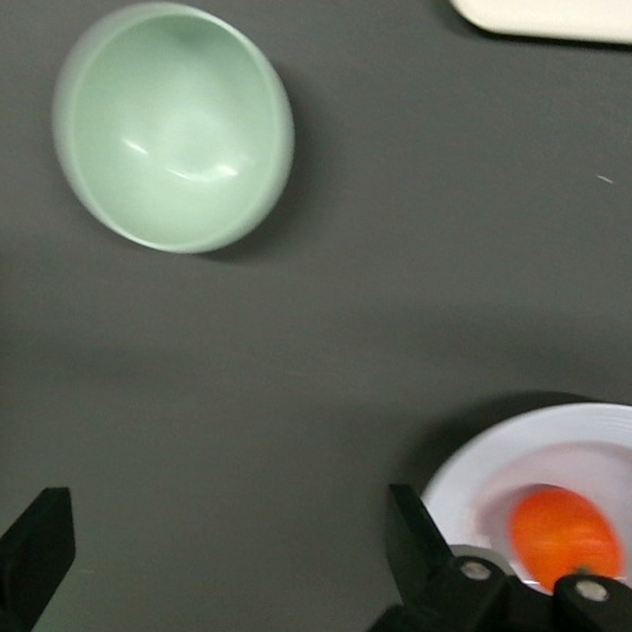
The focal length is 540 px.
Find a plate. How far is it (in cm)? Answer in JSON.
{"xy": [593, 430], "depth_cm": 36.1}
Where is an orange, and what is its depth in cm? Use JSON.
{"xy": [564, 534], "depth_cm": 36.3}
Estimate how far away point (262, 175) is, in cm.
32.4
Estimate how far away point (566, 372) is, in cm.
37.7
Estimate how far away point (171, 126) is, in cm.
35.5
